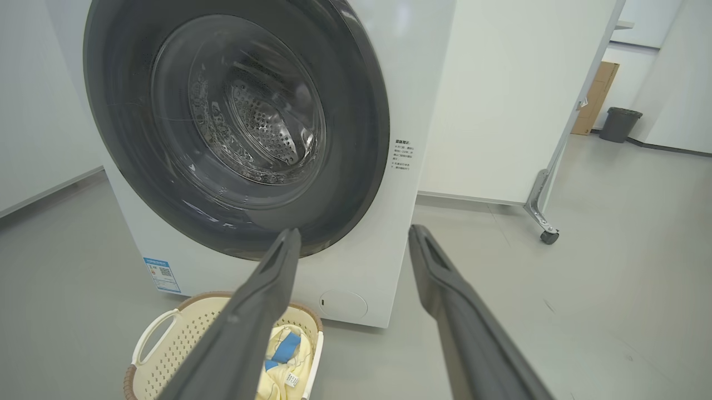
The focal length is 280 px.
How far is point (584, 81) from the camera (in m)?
0.921
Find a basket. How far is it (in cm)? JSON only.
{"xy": [184, 328], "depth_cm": 52.6}
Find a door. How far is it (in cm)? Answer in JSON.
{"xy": [356, 138], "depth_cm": 39.1}
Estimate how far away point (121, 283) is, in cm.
73.1
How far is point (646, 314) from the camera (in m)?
0.759
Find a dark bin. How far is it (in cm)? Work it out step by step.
Pixel: (618, 123)
Edge pixels: (606, 119), (631, 129)
Size in the image = √((631 − 606)² + (129 − 119)²) = 27 px
True size ≈ 24.0 cm
Distance from the camera = focal length × true size ÷ size in the image = 280 × 24.0 ÷ 27 = 248.9 cm
